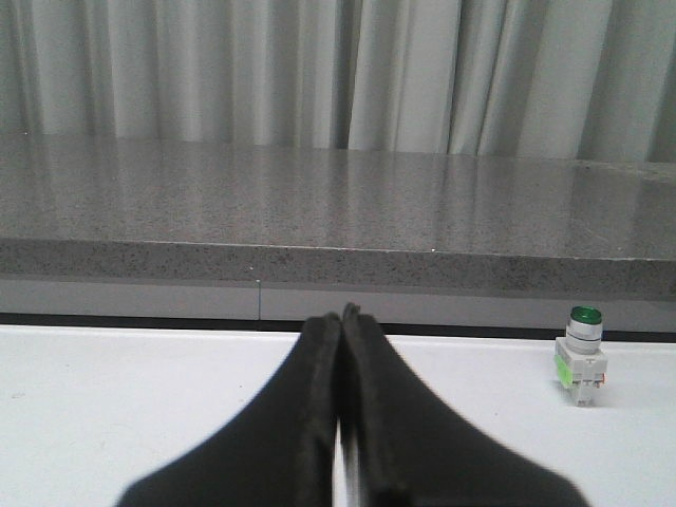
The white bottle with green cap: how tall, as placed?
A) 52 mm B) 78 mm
B
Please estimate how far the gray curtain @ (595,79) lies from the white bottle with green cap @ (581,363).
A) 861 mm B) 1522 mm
A
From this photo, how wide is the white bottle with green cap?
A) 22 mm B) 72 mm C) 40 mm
C
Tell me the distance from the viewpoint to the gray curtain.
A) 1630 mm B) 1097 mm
B
